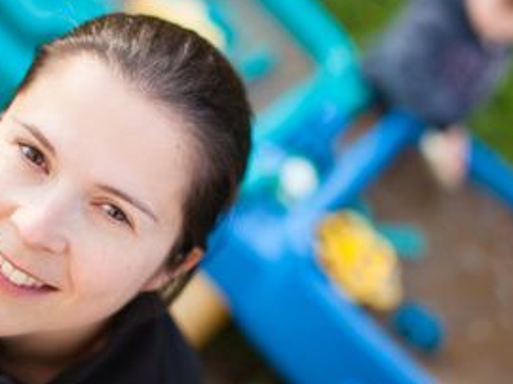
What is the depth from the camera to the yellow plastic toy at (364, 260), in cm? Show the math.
Edges: (320, 220), (400, 303)
Actual size across the view ≈ 28.9 cm
Size in the image = √((400 − 320)² + (303 − 220)²) = 115 px
Focal length ≈ 770 px
Distance from the camera = focal length × actual size ÷ size in the image = 770 × 28.9 ÷ 115 = 193.5 cm
